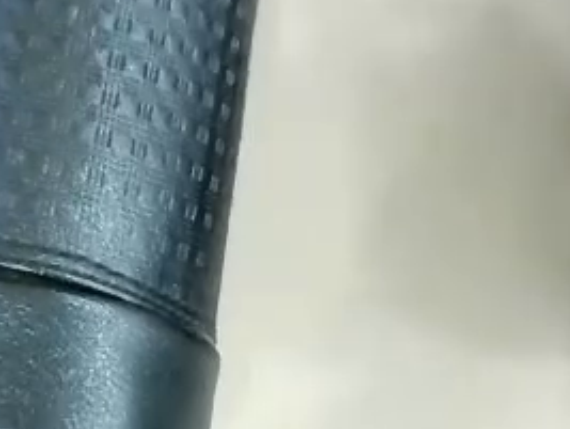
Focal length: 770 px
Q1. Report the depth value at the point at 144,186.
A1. 10.3 centimetres

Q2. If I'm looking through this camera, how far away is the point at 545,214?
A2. 28.1 centimetres

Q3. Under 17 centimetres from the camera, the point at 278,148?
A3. nope

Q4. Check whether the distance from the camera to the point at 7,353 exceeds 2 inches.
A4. yep

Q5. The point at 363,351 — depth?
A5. 29.5 centimetres

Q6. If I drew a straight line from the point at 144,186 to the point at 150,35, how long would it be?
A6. 2.2 centimetres

